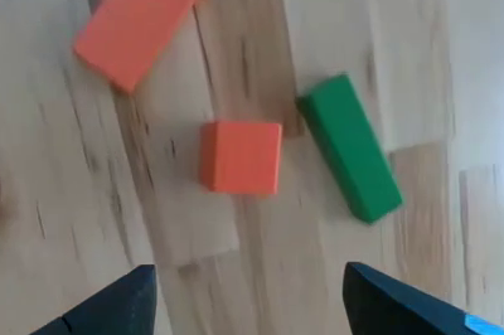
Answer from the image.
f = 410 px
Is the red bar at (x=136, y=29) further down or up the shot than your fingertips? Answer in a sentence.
The red bar at (x=136, y=29) is further up in the shot.
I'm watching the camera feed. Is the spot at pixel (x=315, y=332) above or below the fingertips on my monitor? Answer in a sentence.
The spot at pixel (x=315, y=332) appears below the fingertips in the 2D image.
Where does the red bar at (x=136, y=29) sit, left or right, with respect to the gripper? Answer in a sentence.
Compared with the jaws, the red bar at (x=136, y=29) is off to the left.
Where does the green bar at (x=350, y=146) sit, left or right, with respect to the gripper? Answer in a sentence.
Compared with the jaws, the green bar at (x=350, y=146) is off to the right.
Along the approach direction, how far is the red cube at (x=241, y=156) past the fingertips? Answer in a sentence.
Counting only the direction the gripper points, the red cube at (x=241, y=156) is ahead of the jaw tips by 7.6 cm.
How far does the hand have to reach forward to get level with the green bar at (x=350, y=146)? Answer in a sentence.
Only counting the approach direction, the green bar at (x=350, y=146) is forward of the fingertip plane by 10.4 cm.
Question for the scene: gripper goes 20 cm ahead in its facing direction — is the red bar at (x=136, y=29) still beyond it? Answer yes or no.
no
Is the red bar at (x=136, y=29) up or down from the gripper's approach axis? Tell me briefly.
Move up.
